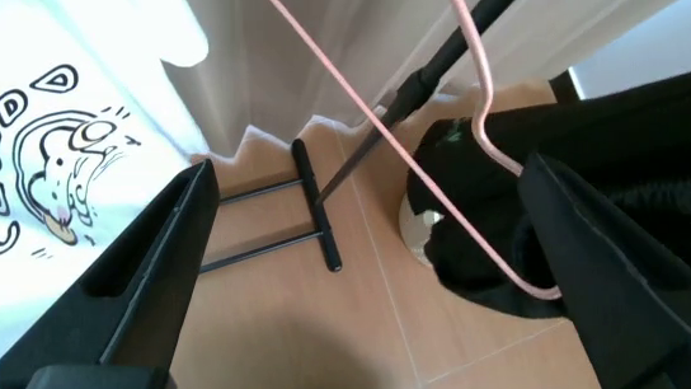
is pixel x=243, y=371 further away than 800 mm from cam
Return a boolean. true
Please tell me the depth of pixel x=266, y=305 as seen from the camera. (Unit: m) approximately 1.130 m
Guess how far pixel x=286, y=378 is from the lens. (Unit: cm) approximately 110.0 cm
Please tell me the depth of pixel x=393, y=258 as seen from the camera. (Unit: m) approximately 1.235 m
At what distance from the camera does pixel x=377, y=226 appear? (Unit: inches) approximately 49.1 in
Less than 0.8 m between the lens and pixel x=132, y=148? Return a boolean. true
